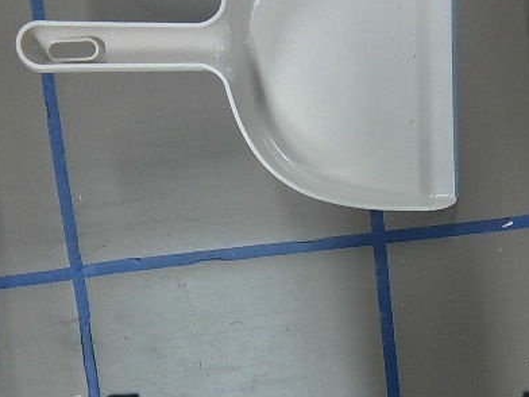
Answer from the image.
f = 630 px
the dustpan handle width, estimated (inches): 1.2
estimated depth of the dustpan handle (inches): 15.5
longest extent of the dustpan handle (inches): 5.1
